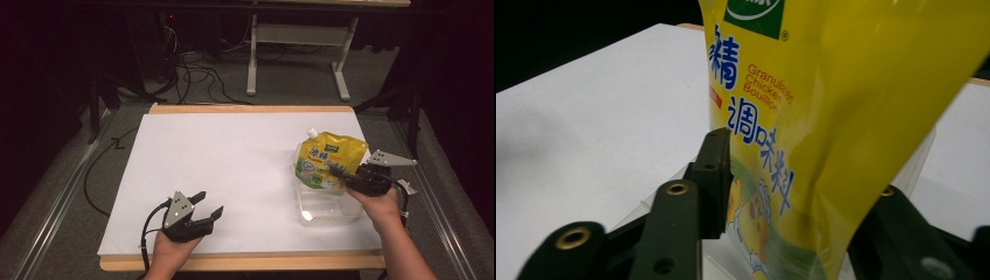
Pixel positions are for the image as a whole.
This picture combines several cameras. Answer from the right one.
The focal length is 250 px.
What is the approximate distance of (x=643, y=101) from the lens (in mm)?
387

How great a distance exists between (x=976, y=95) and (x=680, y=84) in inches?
15.49

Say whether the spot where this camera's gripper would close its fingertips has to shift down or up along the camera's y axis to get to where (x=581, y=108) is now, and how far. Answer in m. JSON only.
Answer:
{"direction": "up", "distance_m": 0.055}

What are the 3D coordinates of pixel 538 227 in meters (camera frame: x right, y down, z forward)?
(-0.197, 0.085, 0.243)

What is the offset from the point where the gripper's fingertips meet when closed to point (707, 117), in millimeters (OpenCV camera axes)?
(-55, -36, 223)

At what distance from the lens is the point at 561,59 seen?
2.595 feet

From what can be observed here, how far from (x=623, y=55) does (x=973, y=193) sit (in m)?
0.598

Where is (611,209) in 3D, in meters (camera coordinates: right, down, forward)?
(-0.128, 0.068, 0.247)

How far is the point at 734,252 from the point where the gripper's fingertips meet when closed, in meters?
0.122

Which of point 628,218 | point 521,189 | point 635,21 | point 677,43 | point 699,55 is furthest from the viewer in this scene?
point 635,21

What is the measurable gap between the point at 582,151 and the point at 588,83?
0.200 metres

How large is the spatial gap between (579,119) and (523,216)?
0.533ft

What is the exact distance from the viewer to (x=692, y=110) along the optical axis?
352 mm

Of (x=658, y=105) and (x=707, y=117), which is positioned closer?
(x=707, y=117)

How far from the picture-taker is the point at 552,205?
26.0 centimetres

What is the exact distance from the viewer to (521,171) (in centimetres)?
30.8

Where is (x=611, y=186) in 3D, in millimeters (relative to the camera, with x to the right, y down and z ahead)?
(-141, 49, 269)

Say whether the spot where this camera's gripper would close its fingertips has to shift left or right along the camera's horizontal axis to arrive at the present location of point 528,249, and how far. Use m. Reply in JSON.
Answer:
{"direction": "left", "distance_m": 0.202}

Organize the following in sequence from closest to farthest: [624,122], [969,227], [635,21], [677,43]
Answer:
1. [969,227]
2. [624,122]
3. [677,43]
4. [635,21]

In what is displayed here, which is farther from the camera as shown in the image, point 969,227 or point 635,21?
point 635,21

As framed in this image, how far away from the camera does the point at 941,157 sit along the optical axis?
0.779ft

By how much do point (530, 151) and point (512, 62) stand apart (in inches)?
22.69

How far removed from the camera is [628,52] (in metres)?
0.546

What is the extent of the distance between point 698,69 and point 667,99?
93 millimetres

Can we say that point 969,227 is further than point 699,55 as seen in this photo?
No

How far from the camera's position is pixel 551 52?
768mm

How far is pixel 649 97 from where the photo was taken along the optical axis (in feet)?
1.292
